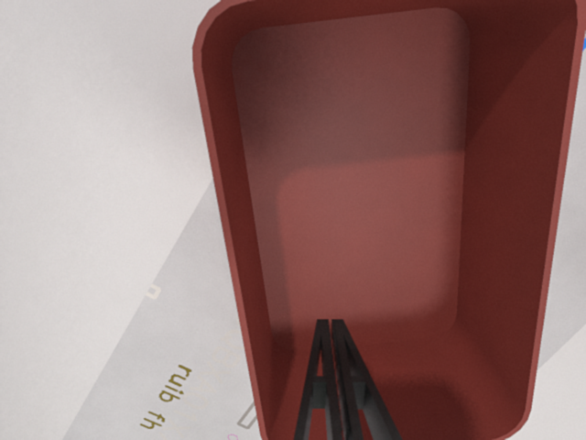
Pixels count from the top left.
Taking 640 mm as the threshold, is the spot at column 185, row 424 beyond it from the camera?
A. No
B. Yes
A
Determine whether the bin at column 392, row 195 is located at a distance greater than 100 mm from the camera.
A. Yes
B. No
A
From the camera, how far is the spot at column 419, row 423?
A. 311 mm
B. 511 mm
C. 190 mm
D. 838 mm
C
The spot at column 348, row 43 or the spot at column 508, row 15, farther from camera?
A. the spot at column 348, row 43
B. the spot at column 508, row 15
A
Tell me the distance from the viewpoint to the spot at column 8, row 93.
A. 874 mm
B. 194 mm
C. 320 mm
D. 529 mm
B
Along the camera's viewing axis, how much farther is the spot at column 402, row 299 than the spot at column 236, row 193?
A. 115 mm
B. 73 mm
B
How much is the distance from the spot at column 348, row 43 to the spot at column 8, row 93?
A. 168 mm
B. 252 mm
C. 563 mm
D. 377 mm
A
